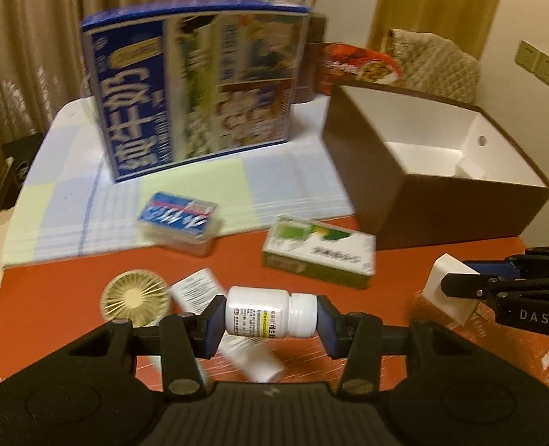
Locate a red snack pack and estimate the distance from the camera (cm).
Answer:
[360, 66], 58.0 cm

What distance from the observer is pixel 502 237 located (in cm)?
39.3

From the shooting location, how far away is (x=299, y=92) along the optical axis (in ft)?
1.862

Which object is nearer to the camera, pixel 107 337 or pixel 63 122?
pixel 107 337

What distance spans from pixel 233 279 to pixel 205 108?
22.1 cm

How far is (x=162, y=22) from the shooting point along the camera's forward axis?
24.9 cm

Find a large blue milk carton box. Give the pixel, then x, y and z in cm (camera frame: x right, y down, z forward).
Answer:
(200,92), at (-9.2, -16.4, 34.1)

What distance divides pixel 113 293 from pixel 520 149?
2.094ft

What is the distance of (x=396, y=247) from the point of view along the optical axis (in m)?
0.353

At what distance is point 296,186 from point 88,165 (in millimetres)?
322

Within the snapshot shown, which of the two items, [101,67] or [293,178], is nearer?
[101,67]

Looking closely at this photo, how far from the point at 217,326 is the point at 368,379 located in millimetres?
77

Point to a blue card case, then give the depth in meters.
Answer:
(178,221), 0.302 meters

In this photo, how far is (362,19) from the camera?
0.642m

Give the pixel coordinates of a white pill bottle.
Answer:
(270, 312)

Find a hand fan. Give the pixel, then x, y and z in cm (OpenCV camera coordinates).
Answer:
[134,299], at (-12.3, 6.7, 23.6)

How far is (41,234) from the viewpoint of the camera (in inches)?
11.75

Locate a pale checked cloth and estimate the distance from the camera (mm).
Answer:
(81, 199), 345 mm

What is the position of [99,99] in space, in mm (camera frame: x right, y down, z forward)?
(-199, -143, 276)

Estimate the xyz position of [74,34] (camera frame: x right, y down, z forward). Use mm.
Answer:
(-909, -871, 921)

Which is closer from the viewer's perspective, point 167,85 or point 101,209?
point 167,85

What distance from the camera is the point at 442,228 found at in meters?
0.338

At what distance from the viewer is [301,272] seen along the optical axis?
1.022 ft
